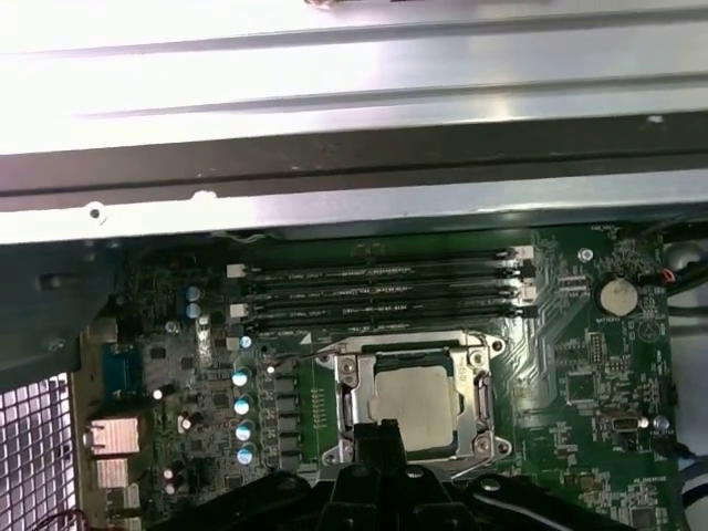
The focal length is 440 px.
[request] Give the depth of the surface at 478,166 relative to the camera. A rough figure will do.
[reply] About 9 centimeters.
[request] What's the depth of the surface at 405,439 in this frame? A rough figure will do.
[reply] Around 23 centimeters.
[request] Along the viewing direction, how far away is the surface at 304,436? A rough figure will do.
[reply] Roughly 24 centimeters.
[request] Range to the surface at 39,333? A rough figure will do.
[reply] The surface at 39,333 sits about 16 centimeters away.
[request] Tell me if the surface at 166,474 is farther away than the surface at 94,200.
[reply] yes
